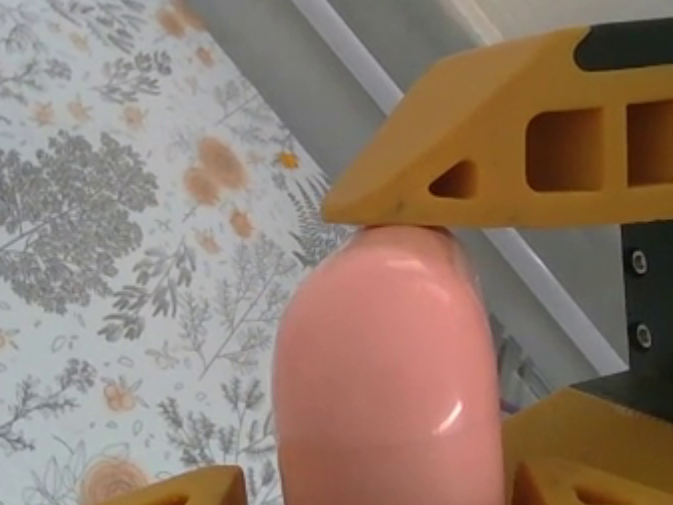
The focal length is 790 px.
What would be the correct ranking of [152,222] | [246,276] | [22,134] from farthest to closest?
[246,276] → [152,222] → [22,134]

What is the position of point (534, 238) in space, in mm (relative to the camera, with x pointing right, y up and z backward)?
(199, 14, -787)

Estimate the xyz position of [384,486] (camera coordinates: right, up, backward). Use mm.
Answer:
(4, -20, -69)

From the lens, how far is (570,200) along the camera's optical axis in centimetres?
9.8

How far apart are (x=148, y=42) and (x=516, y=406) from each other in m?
0.445

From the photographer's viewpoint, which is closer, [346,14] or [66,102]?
[66,102]

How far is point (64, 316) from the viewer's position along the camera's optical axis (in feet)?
1.340

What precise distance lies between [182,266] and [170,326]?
5.0 cm

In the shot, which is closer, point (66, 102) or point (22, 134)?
point (22, 134)

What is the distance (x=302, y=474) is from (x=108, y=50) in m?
0.540

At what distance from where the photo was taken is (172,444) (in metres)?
0.415

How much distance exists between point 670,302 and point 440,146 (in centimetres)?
8.1

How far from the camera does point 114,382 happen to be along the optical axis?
40.9 cm

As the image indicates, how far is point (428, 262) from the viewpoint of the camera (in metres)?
0.074

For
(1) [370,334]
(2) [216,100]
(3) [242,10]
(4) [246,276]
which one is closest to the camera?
(1) [370,334]

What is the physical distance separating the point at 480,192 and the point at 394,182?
11mm

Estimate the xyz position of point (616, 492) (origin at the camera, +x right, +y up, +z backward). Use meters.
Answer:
(0.029, -0.025, -0.081)

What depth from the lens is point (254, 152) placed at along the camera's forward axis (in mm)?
631

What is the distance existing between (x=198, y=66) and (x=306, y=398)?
0.602 metres

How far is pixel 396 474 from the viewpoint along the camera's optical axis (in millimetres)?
68

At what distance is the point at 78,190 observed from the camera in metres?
0.464

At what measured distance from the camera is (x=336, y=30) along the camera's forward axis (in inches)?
30.16

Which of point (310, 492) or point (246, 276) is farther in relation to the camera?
point (246, 276)
